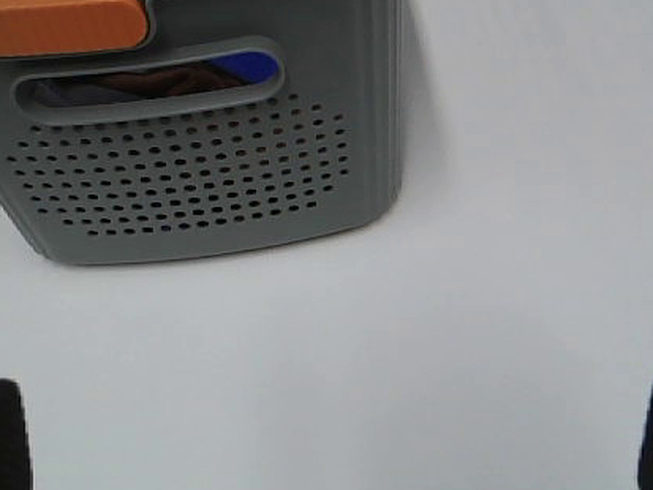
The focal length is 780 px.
Which way, right or left, should you tell someone standing in front of the camera and facing it to turn so the basket located at column 214, row 173 is straight ahead? Answer: right
Which way should a virtual pan shift the view, right or left, so that the basket located at column 214, row 173 drifts toward the edge? Answer: right
